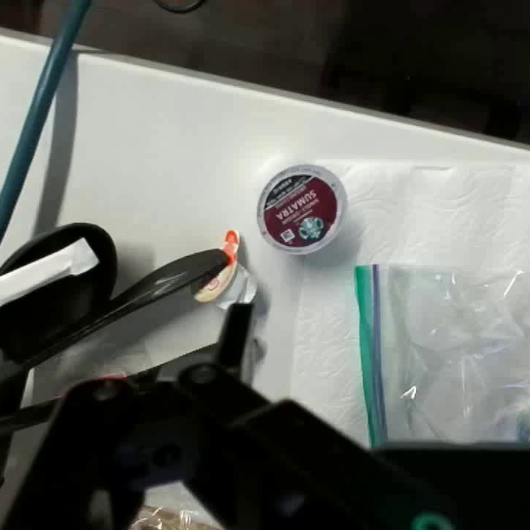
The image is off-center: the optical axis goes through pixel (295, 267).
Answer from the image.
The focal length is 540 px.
How many cm is the Sumatra coffee pod from the camera along each axis? The axes are x right, y down, z forward; give signed x, y, z. 0.2, -3.1, 29.5
